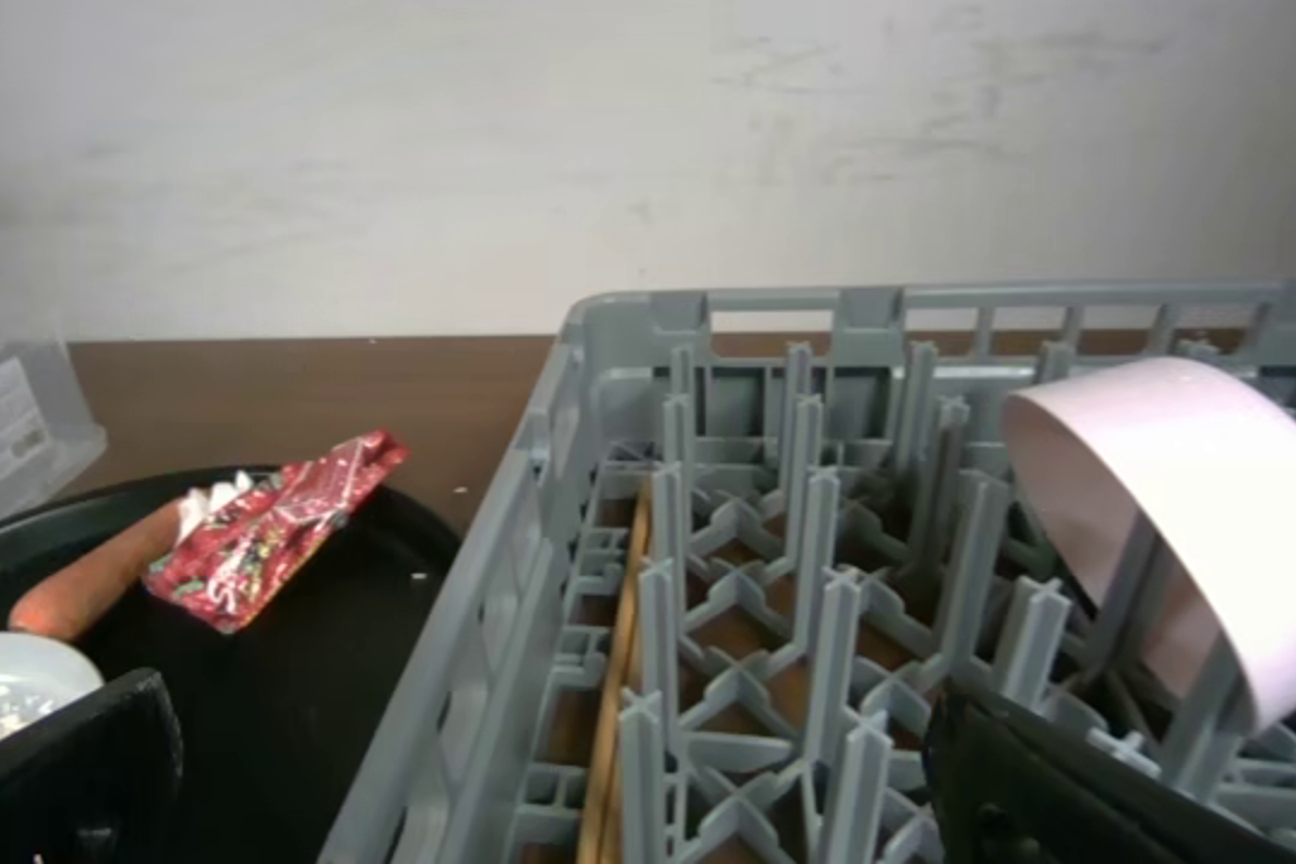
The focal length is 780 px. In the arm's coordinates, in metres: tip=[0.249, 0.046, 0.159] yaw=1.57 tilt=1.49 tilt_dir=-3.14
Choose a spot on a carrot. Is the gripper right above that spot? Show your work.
Carrot: at (75, 596)
Spot straight below the gripper: below the picture
Offset right in the picture ≈ -0.233 m
Offset up in the picture ≈ 0.211 m
Picture right, in the arm's axes = (cos(yaw), sin(yaw)) = (cos(1.57), sin(1.57)) = (0.001, 1.000)
Picture up, in the arm's axes = (-sin(yaw), cos(yaw)) = (-1.000, 0.001)
Move = offset right * picture right + offset up * picture up = -0.233 * (0.001, 1.000) + 0.211 * (-1.000, 0.001) = (-0.211, -0.233) m
Goal = tip + move = (0.249, 0.046) + (-0.211, -0.233) = (0.038, -0.187) m
Distance to move = sqrt((-0.211)^2 + (-0.233)^2) = 0.314 m
Lined up (within 0.02 m)? 0.314 >= 0.02, so no
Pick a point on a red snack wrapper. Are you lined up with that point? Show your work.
Red snack wrapper: at (224, 572)
Spot straight below the gripper: below the picture
Offset right in the picture ≈ -0.166 m
Offset up in the picture ≈ 0.222 m
Picture right, in the arm's axes = (cos(yaw), sin(yaw)) = (cos(1.57), sin(1.57)) = (0.001, 1.000)
Picture up, in the arm's axes = (-sin(yaw), cos(yaw)) = (-1.000, 0.001)
Move = offset right * picture right + offset up * picture up = -0.166 * (0.001, 1.000) + 0.222 * (-1.000, 0.001) = (-0.222, -0.166) m
Goal = tip + move = (0.249, 0.046) + (-0.222, -0.166) = (0.027, -0.120) m
Distance to move = sqrt((-0.222)^2 + (-0.166)^2) = 0.277 m
Lined up (within 0.02 m)? 0.277 >= 0.02, so no
